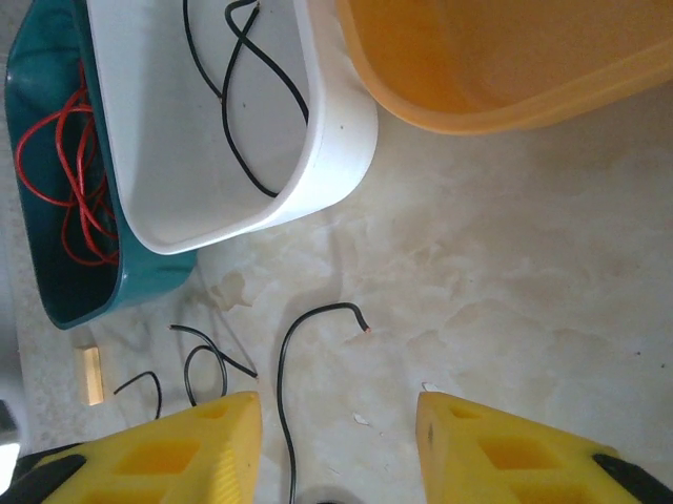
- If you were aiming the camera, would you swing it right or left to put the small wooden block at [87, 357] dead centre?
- Left.
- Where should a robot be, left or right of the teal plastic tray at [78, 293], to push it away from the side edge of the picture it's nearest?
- Left.
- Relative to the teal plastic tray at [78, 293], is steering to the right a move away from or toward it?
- Away from.
